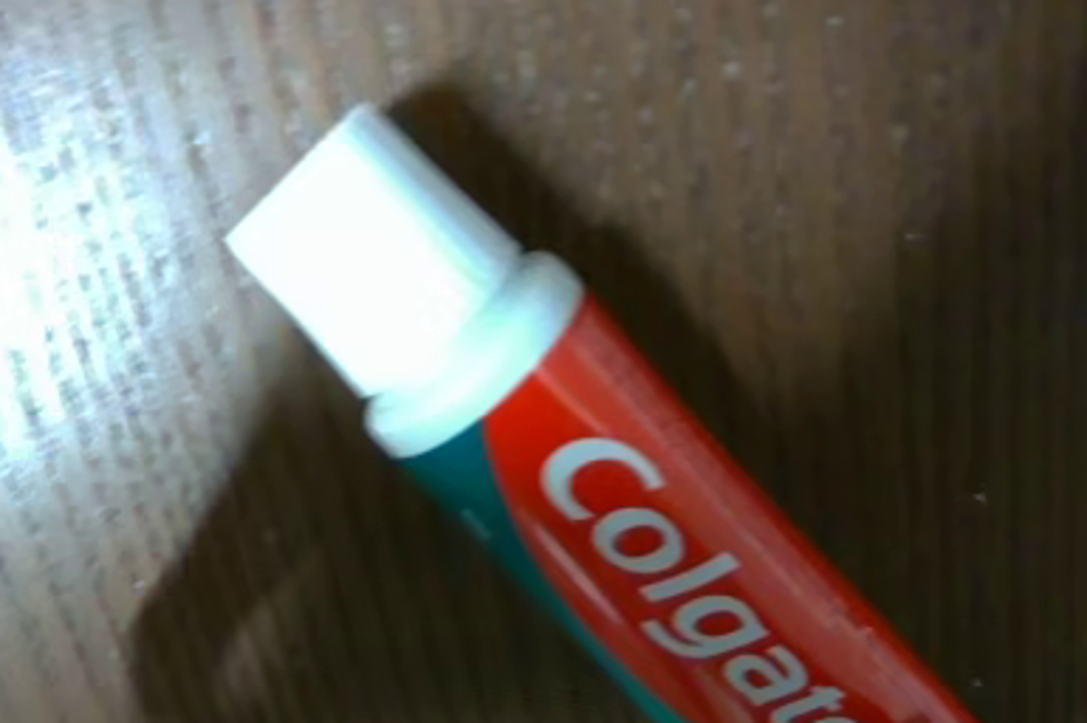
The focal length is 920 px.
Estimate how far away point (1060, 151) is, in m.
0.08
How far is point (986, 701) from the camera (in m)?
0.11
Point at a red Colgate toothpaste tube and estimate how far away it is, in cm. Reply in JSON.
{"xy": [532, 419], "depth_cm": 7.6}
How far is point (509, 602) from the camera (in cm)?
10.6
